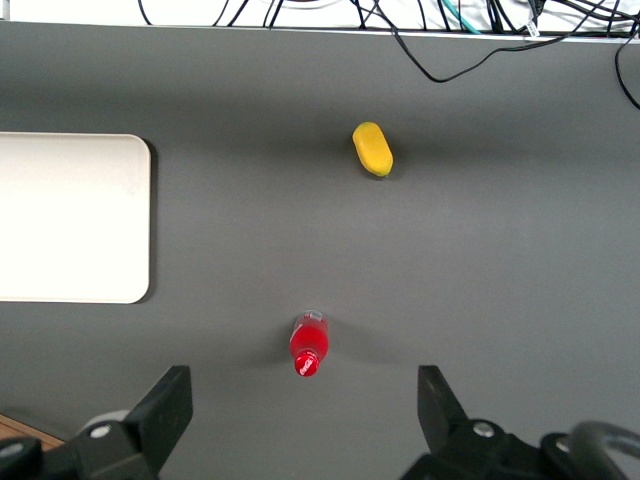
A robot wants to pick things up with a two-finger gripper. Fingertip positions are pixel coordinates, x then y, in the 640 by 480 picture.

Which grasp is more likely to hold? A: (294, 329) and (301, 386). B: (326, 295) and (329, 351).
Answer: A

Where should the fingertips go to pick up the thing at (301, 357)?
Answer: [[275, 349], [338, 358]]

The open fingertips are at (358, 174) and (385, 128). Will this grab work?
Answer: Yes

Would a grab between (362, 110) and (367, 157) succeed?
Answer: No

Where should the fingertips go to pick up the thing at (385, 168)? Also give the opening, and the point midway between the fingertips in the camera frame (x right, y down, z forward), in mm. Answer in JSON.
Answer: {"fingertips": [[352, 161], [389, 143]], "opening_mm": 63, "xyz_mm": [72, -137, 599]}

